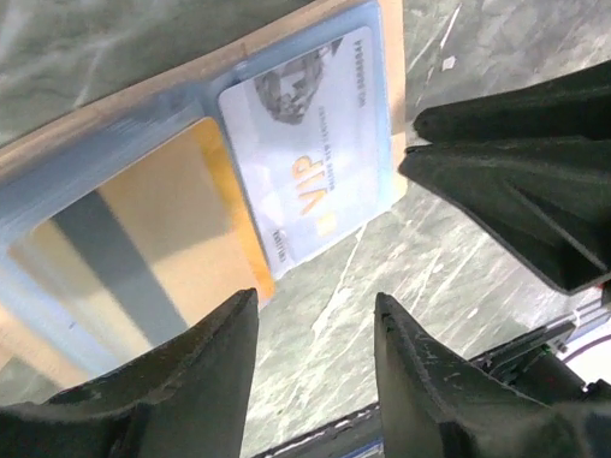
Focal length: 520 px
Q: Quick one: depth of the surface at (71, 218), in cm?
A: Estimated at 13 centimeters.
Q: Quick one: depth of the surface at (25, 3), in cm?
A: Estimated at 12 centimeters.
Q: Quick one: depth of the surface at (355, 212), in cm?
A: Estimated at 22 centimeters.
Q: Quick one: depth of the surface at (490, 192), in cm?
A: Estimated at 18 centimeters.
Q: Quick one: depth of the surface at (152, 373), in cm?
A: Estimated at 9 centimeters.
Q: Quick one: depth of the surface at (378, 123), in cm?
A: Estimated at 19 centimeters.
